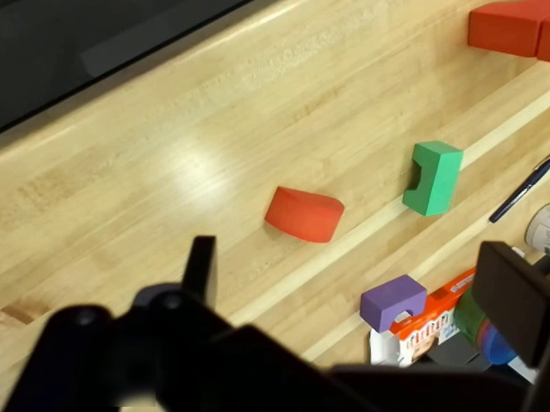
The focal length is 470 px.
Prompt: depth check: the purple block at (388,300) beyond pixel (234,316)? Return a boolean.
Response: true

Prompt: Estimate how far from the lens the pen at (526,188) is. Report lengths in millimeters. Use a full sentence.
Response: The distance between the lens and the pen at (526,188) is 687 mm.

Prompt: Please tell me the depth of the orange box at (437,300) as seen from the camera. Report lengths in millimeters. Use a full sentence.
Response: Seen from the camera, the orange box at (437,300) lies at a depth of 674 mm.

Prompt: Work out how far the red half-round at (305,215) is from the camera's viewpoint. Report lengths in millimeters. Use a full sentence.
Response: The distance between the lens and the red half-round at (305,215) is 437 mm.

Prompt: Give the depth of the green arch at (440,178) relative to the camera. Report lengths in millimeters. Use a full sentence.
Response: The green arch at (440,178) sits 516 mm from the camera.

